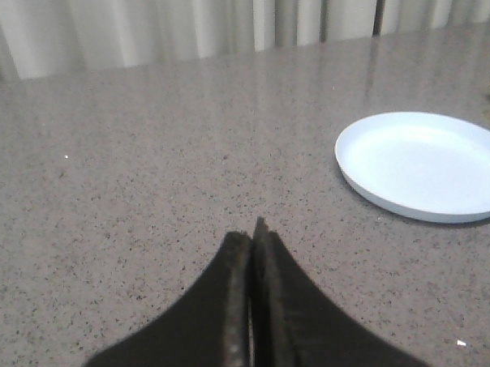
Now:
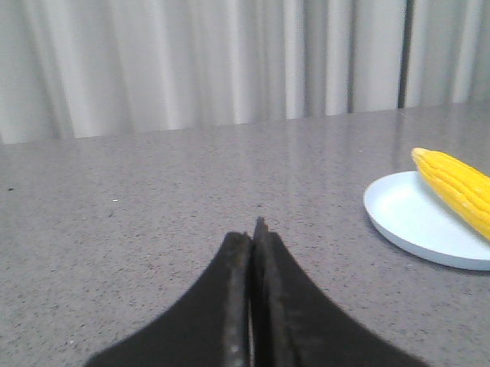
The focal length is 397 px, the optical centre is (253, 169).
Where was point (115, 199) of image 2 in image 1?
[66, 155]
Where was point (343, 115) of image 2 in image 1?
[316, 45]
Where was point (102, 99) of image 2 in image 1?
[44, 34]
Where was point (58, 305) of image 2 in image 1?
[6, 287]
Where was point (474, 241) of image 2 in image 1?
[445, 189]
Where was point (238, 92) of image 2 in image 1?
[199, 22]
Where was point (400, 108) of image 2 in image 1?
[375, 35]
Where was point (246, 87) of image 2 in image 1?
[207, 15]
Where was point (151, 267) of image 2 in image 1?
[108, 236]
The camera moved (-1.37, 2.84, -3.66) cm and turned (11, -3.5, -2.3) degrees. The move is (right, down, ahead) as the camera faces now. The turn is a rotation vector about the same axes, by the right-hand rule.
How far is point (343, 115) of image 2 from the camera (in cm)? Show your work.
In image 1: (316, 45)
Lens distortion: small
With the camera's turn undone = (316, 45) rotated by (-11, 3.5, 2.3) degrees = (342, 127)
Shift in y = 127 - 115 = 12 px
Pixels from centre = 127 - 169 = -42 px
Depth = (focal length × move down - pixels from centre × move ahead) / shift = (397 × 2.84 - (-42) × (-3.66)) / 12 = (1127.48 - 153.72) / 12 = 973.76 / 12 = 81.1 cm
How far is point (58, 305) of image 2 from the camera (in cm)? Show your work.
In image 1: (6, 287)
Lens distortion: small
With the camera's turn undone = (6, 287) rotated by (-11, 3.5, 2.3) degrees = (15, 359)
Shift in y = 359 - 305 = 54 px
Pixels from centre = 359 - 169 = 190 px
Depth = (focal length × move down - pixels from centre × move ahead) / shift = (397 × 2.84 - 190 × (-3.66)) / 54 = (1127.48 - (-695.4)) / 54 = 1822.88 / 54 = 33.8 cm
